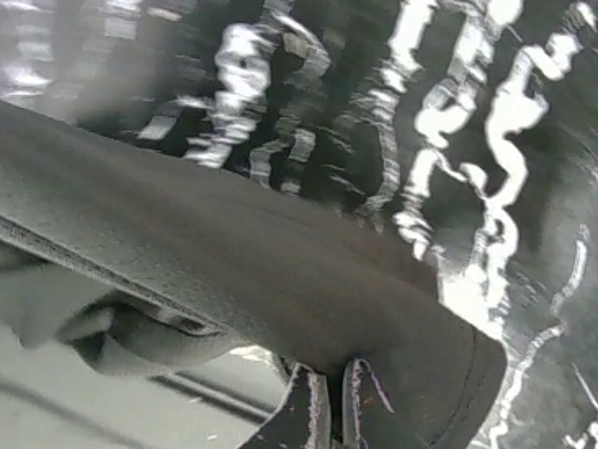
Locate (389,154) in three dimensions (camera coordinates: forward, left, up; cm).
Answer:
(38.9, -5.5, 4.2)

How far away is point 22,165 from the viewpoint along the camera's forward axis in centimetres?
13.3

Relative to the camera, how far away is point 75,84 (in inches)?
17.74

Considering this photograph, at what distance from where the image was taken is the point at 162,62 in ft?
1.410

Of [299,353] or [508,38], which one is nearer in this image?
[299,353]

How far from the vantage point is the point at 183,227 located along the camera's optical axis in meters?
0.145

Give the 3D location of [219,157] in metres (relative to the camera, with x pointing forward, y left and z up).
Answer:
(0.422, 0.050, 0.042)

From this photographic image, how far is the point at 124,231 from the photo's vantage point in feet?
0.455

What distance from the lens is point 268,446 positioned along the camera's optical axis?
3.59 inches

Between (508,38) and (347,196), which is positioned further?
(347,196)

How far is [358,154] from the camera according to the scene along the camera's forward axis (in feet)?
1.294

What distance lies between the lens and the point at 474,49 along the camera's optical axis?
37.0 cm

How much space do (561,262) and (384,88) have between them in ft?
0.477

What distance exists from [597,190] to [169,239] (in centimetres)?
29.0

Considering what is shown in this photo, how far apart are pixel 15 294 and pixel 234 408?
17.7 cm

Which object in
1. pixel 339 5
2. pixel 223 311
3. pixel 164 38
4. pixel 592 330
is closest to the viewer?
pixel 223 311

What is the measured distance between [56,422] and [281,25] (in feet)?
1.064

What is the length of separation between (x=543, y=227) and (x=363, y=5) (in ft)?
0.549

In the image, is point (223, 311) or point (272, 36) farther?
point (272, 36)

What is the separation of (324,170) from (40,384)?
0.878 feet

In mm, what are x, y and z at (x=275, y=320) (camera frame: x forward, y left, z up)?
(146, 5, -22)

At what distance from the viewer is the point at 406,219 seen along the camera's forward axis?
0.388m

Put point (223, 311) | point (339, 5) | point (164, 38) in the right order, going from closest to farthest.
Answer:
point (223, 311) < point (339, 5) < point (164, 38)
